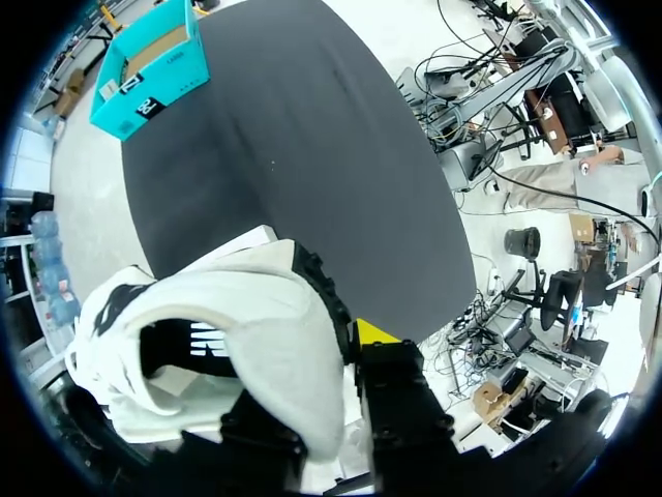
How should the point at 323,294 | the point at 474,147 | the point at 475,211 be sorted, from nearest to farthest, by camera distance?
1. the point at 323,294
2. the point at 474,147
3. the point at 475,211

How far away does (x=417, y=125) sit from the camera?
441 millimetres

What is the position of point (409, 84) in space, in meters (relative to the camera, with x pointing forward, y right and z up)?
(0.927, 0.408, 0.887)

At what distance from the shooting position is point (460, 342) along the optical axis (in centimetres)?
135.2

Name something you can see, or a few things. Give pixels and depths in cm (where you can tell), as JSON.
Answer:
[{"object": "teal box", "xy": [149, 71]}, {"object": "mat", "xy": [310, 176], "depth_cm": 40.7}, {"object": "shoe", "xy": [238, 351], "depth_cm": 6.2}]

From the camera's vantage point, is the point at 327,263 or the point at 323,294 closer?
the point at 323,294

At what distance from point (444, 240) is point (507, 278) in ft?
5.462

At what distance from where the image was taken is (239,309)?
0.073 metres

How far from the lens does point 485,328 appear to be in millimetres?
1315

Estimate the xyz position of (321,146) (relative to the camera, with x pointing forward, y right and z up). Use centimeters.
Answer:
(40.6, -2.9, 19.4)

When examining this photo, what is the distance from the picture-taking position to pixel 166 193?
0.352 metres

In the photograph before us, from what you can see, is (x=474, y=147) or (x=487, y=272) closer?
(x=474, y=147)

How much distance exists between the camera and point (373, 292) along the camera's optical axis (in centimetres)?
44.5

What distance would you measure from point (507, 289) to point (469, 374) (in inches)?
32.53

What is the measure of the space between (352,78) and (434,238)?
0.427 meters

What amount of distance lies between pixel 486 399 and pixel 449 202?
2356 millimetres

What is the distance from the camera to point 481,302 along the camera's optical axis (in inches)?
56.14

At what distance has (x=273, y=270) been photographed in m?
0.106
